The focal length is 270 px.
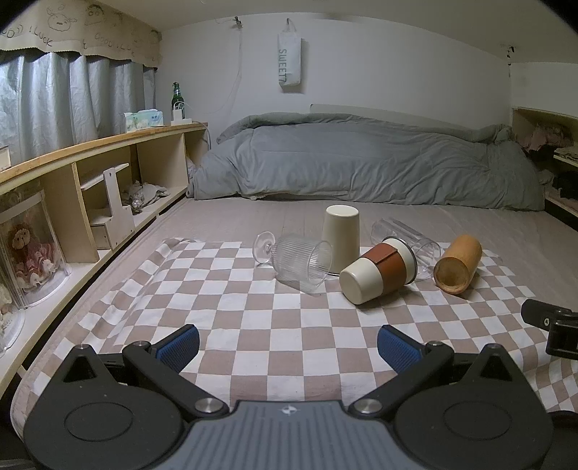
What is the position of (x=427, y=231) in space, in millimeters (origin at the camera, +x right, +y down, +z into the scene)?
(448, -105, 794)

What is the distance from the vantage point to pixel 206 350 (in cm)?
30.3

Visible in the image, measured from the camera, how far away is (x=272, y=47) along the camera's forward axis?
3.446ft

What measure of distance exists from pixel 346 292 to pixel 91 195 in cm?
70.8

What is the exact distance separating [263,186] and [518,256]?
950mm

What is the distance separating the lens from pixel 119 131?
929 millimetres

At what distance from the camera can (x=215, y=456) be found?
0.043 meters

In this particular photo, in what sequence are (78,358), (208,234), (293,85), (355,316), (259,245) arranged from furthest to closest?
(293,85) → (208,234) → (259,245) → (355,316) → (78,358)

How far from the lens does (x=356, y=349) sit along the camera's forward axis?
0.996 ft

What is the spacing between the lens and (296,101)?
120.3 centimetres

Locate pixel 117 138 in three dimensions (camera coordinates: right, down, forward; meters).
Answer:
(-0.457, -0.332, 0.554)

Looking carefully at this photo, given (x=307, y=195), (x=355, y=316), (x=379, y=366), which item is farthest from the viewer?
(x=307, y=195)

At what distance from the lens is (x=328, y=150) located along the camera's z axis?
1.043 m

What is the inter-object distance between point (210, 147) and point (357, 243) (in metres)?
1.185

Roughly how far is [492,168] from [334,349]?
142.4cm

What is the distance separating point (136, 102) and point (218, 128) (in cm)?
47.1

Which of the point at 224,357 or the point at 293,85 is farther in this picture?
the point at 293,85

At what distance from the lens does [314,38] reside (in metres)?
1.022

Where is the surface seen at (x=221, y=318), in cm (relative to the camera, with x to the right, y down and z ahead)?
(-9.2, 7.4, 35.4)

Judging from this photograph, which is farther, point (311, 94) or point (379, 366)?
point (311, 94)

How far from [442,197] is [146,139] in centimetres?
117.8

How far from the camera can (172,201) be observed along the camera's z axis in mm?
977
